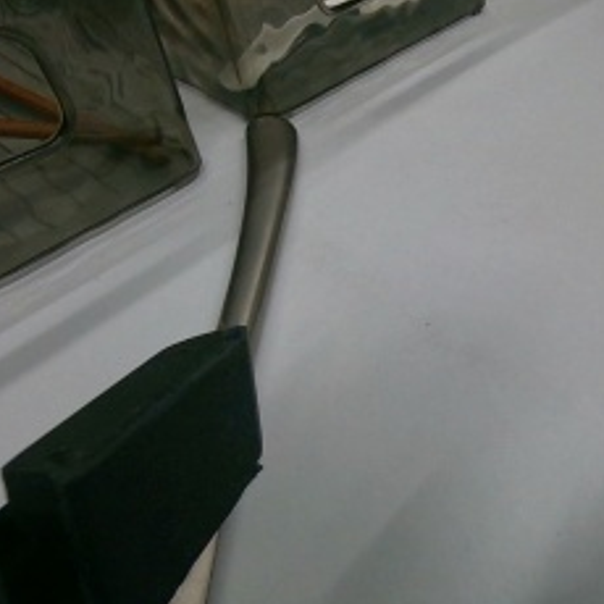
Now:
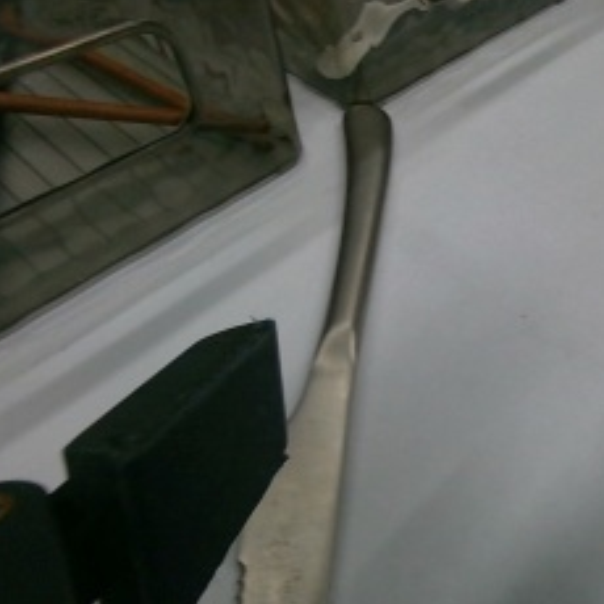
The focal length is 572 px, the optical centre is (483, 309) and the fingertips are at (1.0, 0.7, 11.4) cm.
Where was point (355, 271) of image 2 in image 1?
[250, 285]
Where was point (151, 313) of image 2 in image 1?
[28, 337]
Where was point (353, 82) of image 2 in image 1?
[257, 94]
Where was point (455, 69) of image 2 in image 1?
[367, 80]
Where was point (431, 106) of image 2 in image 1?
[341, 117]
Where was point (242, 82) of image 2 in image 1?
[127, 93]
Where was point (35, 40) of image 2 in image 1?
out of view
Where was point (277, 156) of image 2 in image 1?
[173, 169]
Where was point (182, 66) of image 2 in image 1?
[48, 76]
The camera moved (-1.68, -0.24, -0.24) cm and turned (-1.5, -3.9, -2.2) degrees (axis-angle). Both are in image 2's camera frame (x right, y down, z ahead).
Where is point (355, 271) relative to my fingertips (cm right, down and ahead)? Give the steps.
Match in image 1: (250, 285)
Lens distortion: small
With the camera's turn undone = (250, 285) rotated by (1.5, 3.9, 2.2) degrees = (295, 263)
Disparity in x = 295 - 355 = -60 px
Pixels from centre = 295 - 483 = -188 px
Depth = (focal length × move right - pixels from centre × move ahead) / disparity = (572 × (-1.68) - (-188) × (-0.24)) / (-60) = (-960.96 - 45.12) / (-60) = -1006.08 / (-60) = 16.8 cm
Right of the camera = (x - centre x) × depth / focal length = (355 - 483) × 16.8 / 572 = -3.8 cm
Down from the camera = (y - centre y) × depth / focal length = (271 - 309) × 16.8 / 572 = -1.1 cm
From the fingertips = (right, down, depth) - fingertips = (-3.8, -1.1, 16.8) - (1.0, 0.7, 11.4) = (-4.8, -1.8, 5.4) cm
Between the fingers? no
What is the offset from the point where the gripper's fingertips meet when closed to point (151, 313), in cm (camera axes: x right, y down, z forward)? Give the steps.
Match in image 1: (28, 337)
Lens distortion: small
With the camera's turn undone = (28, 337) rotated by (1.5, 3.9, 2.2) degrees = (88, 305)
Disparity in x = 88 - 151 = -63 px
Pixels from centre = 88 - 483 = -395 px
Depth = (focal length × move right - pixels from centre × move ahead) / disparity = (572 × (-1.68) - (-395) × (-0.24)) / (-63) = (-960.96 - 94.8) / (-63) = -1055.76 / (-63) = 16.8 cm
Right of the camera = (x - centre x) × depth / focal length = (151 - 483) × 16.8 / 572 = -9.8 cm
Down from the camera = (y - centre y) × depth / focal length = (313 - 309) × 16.8 / 572 = 0.1 cm
From the fingertips = (right, down, depth) - fingertips = (-9.8, 0.1, 16.8) - (1.0, 0.7, 11.4) = (-10.8, -0.6, 5.4) cm
Between the fingers? no
